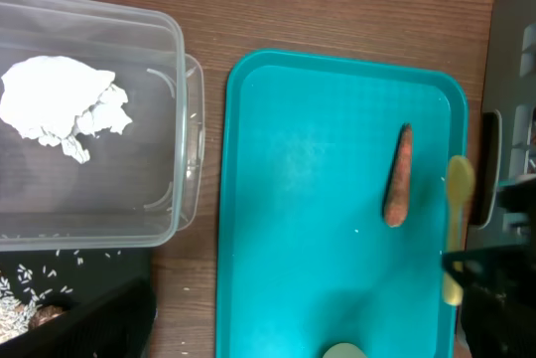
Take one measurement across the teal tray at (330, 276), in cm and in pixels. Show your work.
True size ≈ 28.8 cm
Edge pixels: (221, 202), (446, 216)
Size in the image = √((446 − 221)² + (216 − 202)²) = 225 px
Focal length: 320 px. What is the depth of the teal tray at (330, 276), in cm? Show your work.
Distance = focal length × true size ÷ size in the image = 320 × 28.8 ÷ 225 = 41.0 cm
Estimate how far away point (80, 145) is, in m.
0.302
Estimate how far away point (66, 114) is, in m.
0.287
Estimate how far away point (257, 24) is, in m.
0.368
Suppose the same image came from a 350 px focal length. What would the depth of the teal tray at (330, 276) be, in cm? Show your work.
Distance = focal length × true size ÷ size in the image = 350 × 28.8 ÷ 225 = 44.8 cm
